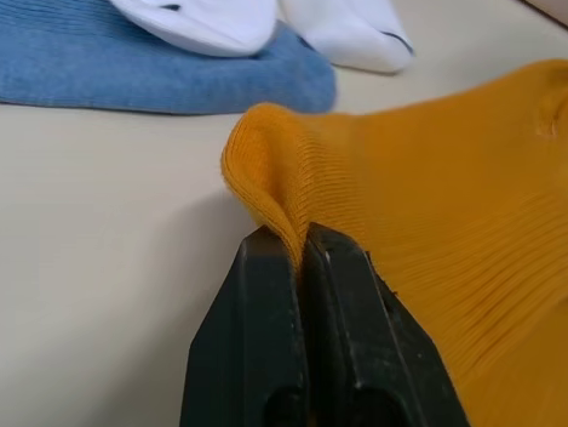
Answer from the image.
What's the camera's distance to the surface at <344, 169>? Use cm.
about 11.8 centimeters

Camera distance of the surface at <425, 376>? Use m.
about 0.063 meters

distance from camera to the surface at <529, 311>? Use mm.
about 126 millimeters

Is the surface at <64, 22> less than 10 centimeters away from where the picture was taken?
no

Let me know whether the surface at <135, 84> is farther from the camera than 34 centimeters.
no

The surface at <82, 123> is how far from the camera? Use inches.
about 6.3 inches

